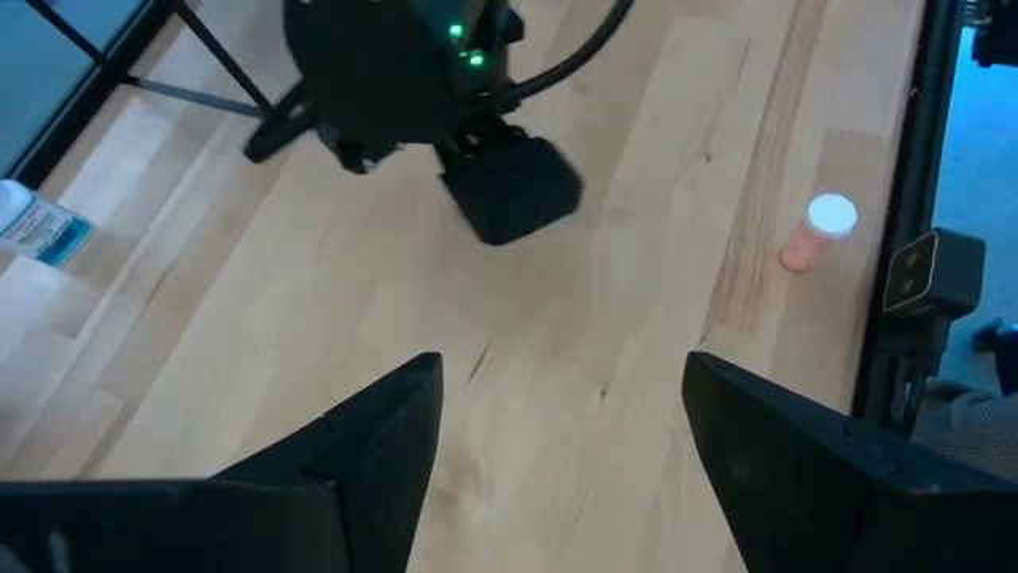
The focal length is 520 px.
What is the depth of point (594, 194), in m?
0.401
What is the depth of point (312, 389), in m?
0.377
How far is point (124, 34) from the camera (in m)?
0.531
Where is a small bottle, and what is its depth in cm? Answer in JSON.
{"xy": [43, 231], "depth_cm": 43.0}
